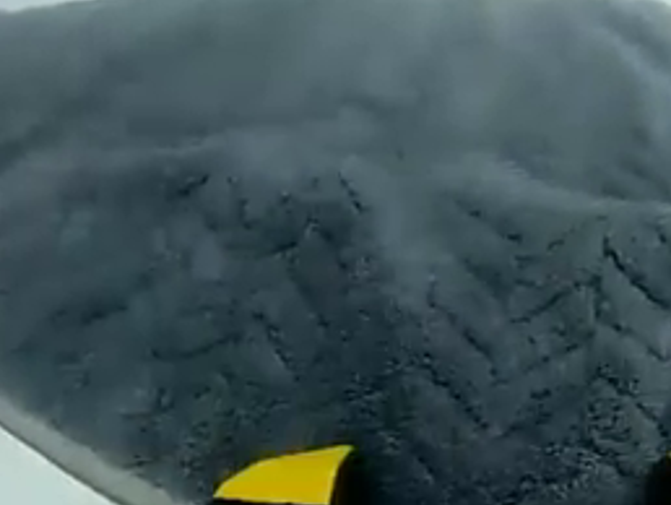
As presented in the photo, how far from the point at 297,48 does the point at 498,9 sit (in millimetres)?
115

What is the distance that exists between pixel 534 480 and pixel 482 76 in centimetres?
17.9

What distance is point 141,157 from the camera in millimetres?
236

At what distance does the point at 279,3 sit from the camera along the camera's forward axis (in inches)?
13.08

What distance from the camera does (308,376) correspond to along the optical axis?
0.15 metres

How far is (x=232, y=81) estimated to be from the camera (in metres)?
0.27

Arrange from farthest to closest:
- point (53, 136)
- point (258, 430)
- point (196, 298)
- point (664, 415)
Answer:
point (53, 136) > point (196, 298) > point (258, 430) > point (664, 415)

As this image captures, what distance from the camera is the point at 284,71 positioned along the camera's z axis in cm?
26.3

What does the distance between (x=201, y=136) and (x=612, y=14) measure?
231mm

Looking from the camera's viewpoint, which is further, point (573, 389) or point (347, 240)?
point (347, 240)

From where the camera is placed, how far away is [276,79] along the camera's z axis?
260 millimetres

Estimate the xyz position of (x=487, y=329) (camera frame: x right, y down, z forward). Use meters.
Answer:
(0.041, 0.021, 0.145)

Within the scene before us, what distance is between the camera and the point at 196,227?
19.7 centimetres

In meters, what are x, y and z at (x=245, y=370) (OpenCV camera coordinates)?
(-0.027, 0.033, 0.154)

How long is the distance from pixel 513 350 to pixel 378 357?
0.119ft

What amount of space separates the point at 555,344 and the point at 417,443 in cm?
4.6

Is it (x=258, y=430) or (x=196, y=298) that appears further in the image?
(x=196, y=298)

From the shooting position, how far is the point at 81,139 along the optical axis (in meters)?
0.27

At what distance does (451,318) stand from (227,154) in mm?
117

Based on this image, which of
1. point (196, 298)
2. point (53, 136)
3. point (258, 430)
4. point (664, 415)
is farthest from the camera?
point (53, 136)

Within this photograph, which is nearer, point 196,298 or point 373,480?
point 373,480

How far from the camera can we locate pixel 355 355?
14.9 cm

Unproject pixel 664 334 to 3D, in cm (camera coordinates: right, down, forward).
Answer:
(8.8, 2.4, 13.0)
